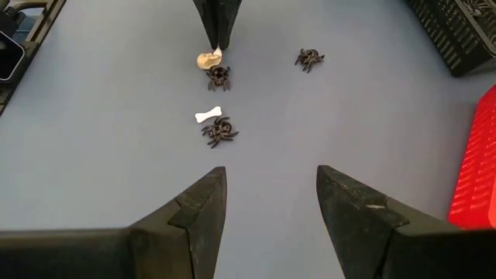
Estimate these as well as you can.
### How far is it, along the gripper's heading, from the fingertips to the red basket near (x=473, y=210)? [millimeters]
~46 millimeters

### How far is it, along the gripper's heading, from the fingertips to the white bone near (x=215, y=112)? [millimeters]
~139 millimeters

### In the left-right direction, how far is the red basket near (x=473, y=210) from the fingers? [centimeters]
14.2 centimeters right

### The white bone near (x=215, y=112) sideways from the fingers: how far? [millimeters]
41 millimeters left

